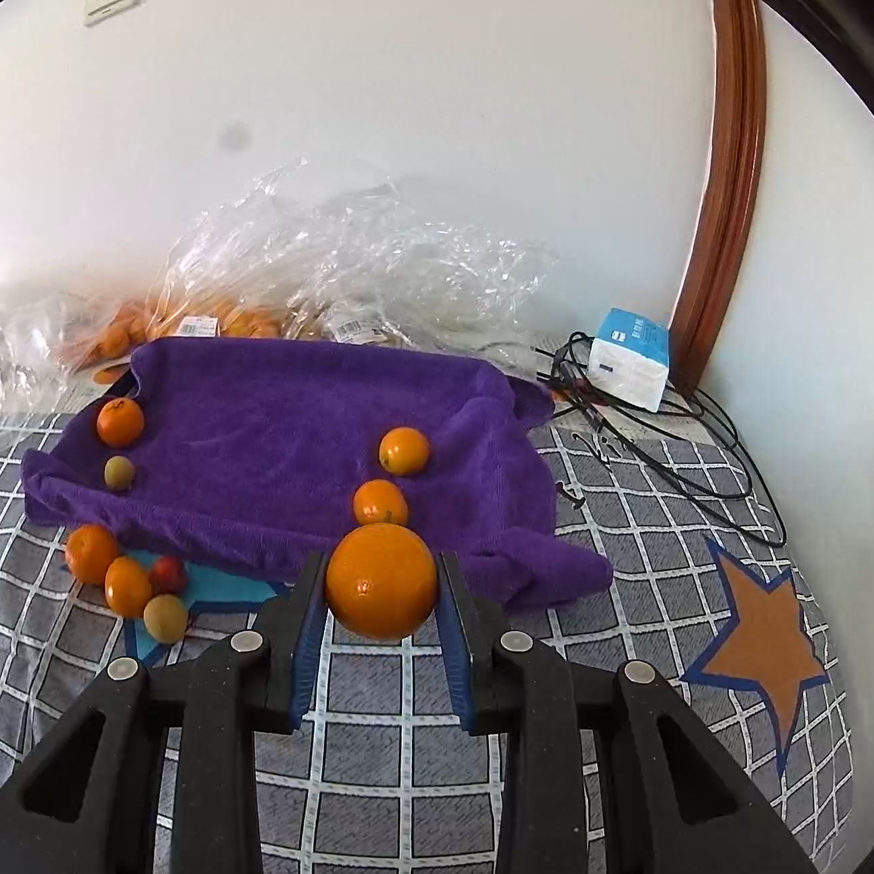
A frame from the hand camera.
Query: Counting objects from the left edge of the photo, would the smooth orange at (382,571) be counted before the small greenish-brown fruit at (165,614)?
Result: No.
Query: The towel at (251,456) would end up on which side, right or left, if the picture were turned through 180°?
Result: Right.
Query: If the small greenish-brown fruit at (165,614) tows the smooth orange at (382,571) behind it, which way is the pair heading in the image, right or left?
Result: Left.
Query: Were the two exactly the same model, which would appear tinier in this gripper's view, the small greenish-brown fruit at (165,614) or the smooth orange at (382,571)?
Result: The small greenish-brown fruit.
